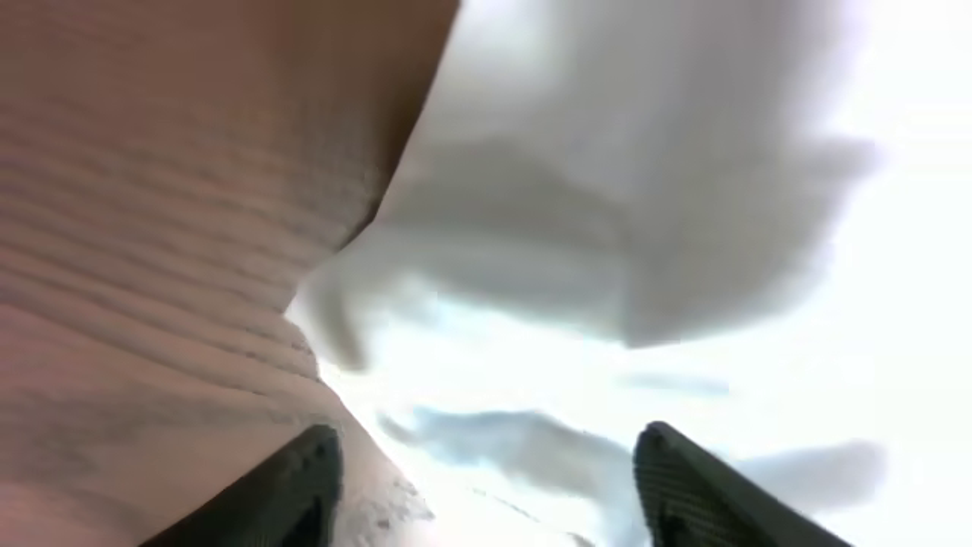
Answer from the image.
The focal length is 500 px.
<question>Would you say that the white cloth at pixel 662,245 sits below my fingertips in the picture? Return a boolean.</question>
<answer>False</answer>
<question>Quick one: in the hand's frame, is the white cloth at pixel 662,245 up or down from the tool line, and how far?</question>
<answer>Up by 27 millimetres</answer>
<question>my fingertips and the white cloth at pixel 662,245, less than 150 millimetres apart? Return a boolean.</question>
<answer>True</answer>
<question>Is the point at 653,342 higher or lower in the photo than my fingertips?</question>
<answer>Higher</answer>
